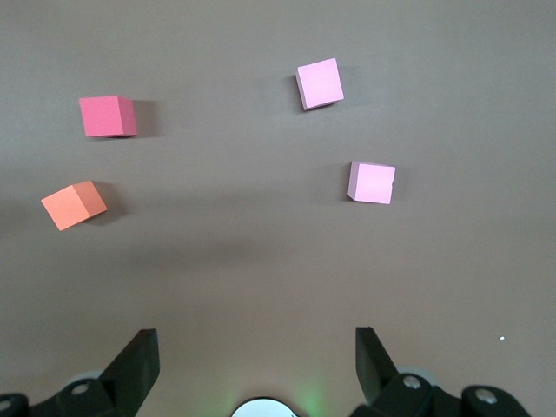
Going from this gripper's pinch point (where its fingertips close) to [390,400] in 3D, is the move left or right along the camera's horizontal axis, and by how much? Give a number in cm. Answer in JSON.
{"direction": "right", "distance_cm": 4.2}

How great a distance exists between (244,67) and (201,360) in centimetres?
57.1

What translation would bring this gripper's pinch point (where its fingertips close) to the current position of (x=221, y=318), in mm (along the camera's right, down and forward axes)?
(-104, 154, 498)

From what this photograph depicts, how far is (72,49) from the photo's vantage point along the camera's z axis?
556mm

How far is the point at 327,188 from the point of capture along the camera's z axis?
2.006ft

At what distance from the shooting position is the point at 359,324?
26.31 inches

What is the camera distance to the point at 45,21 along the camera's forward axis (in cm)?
54.6

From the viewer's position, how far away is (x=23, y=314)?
2.152 ft

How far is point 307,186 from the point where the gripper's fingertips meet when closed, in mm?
461

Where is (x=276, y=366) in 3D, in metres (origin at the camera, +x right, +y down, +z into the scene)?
(-0.007, 0.321, 0.687)

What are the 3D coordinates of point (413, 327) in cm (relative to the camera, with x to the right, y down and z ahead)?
(26.9, 23.7, 67.2)

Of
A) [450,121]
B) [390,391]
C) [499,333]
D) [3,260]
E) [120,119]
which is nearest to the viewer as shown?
[390,391]

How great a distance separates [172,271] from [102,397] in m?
0.566

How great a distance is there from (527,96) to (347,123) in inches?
12.54

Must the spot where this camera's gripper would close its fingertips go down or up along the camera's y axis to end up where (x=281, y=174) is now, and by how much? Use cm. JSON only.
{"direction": "up", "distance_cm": 12.4}

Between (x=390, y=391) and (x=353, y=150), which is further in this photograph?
(x=353, y=150)

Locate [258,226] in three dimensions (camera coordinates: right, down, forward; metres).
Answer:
(-0.040, 0.030, 0.624)

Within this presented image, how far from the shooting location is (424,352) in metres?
0.683

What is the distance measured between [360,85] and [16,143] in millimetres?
610

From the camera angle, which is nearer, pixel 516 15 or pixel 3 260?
pixel 516 15

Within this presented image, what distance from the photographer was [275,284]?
2.127 feet

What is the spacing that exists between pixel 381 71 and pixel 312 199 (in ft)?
0.817

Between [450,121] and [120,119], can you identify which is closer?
[120,119]

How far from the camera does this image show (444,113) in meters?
0.586

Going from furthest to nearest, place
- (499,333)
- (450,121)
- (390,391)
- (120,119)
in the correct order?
(499,333) → (450,121) → (120,119) → (390,391)

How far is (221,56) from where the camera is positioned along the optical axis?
561mm

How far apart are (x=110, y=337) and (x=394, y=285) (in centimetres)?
57.3
